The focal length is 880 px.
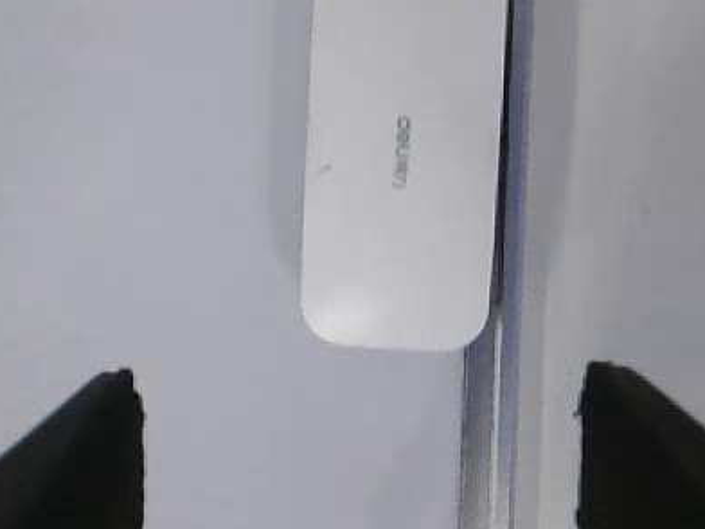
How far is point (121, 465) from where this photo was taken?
0.11 metres

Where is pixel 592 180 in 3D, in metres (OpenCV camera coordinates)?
(0.085, -0.030, 0.312)

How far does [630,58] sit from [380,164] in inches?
4.02

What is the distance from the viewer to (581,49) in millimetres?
307

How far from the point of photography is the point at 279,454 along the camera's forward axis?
32.3cm

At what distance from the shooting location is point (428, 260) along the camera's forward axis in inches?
11.01

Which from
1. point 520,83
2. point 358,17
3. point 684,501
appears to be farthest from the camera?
point 520,83

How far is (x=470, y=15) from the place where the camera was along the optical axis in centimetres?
27.4

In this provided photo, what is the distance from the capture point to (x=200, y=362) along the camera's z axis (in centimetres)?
32.0

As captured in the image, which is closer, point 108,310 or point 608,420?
point 608,420

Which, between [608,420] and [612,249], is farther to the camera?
[612,249]

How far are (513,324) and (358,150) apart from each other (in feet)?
0.29

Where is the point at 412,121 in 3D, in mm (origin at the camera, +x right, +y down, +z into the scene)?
(19, -45, 276)

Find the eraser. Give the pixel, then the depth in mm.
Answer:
(400,146), 276 mm

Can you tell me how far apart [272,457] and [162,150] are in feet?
0.39

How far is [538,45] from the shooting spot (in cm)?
30.8

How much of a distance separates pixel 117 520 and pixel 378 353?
211 mm

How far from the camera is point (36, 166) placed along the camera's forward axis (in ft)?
1.04
